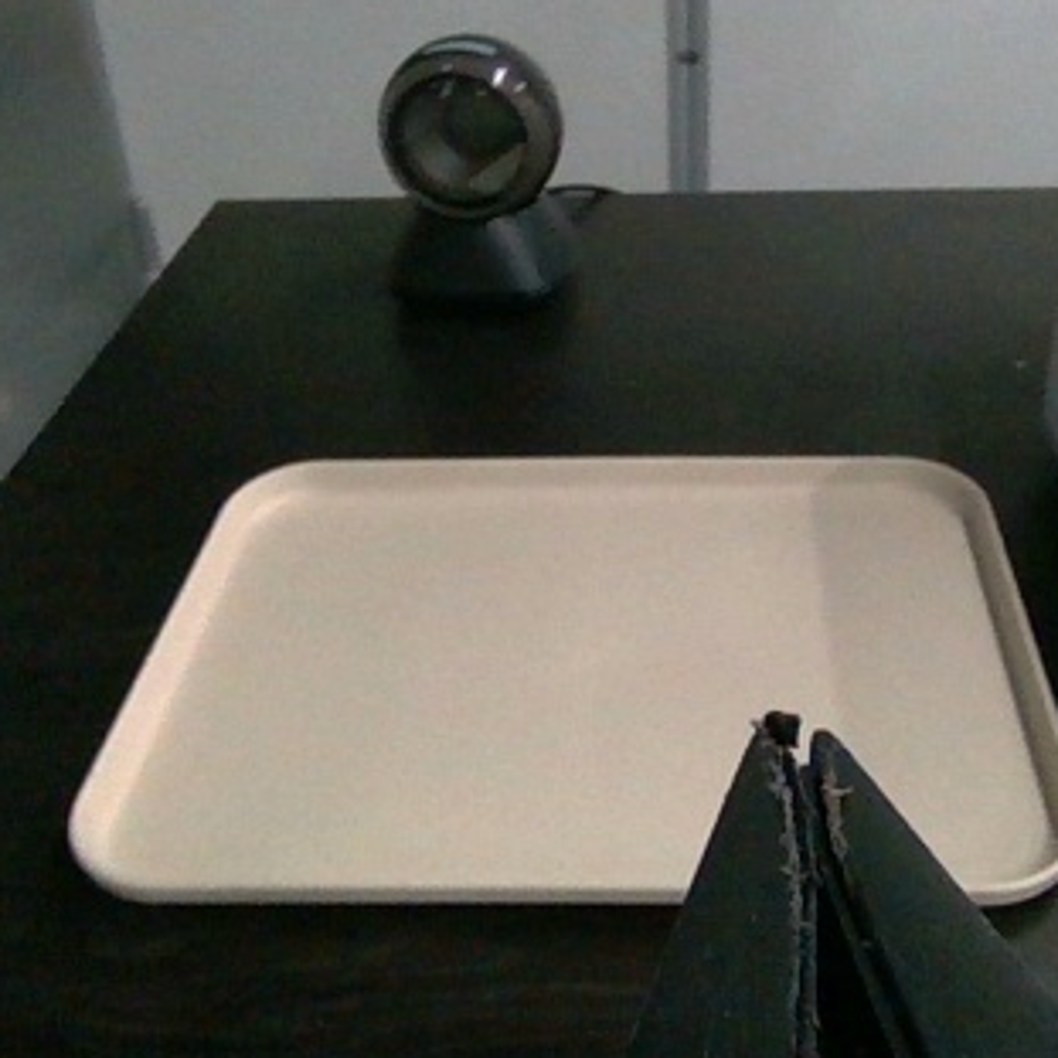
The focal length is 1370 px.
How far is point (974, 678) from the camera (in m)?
0.46
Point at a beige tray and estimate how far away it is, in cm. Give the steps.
Location: (437, 678)
Edge pixels: (138, 678), (1043, 682)
Apparent size = √((1043 − 138)² + (682 − 678)²) = 905 px
Physical size ≈ 30.1 cm
Distance = focal length × physical size ÷ apparent size = 1370 × 30.1 ÷ 905 = 45.6 cm
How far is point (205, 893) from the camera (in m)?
0.39
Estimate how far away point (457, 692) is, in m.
0.46
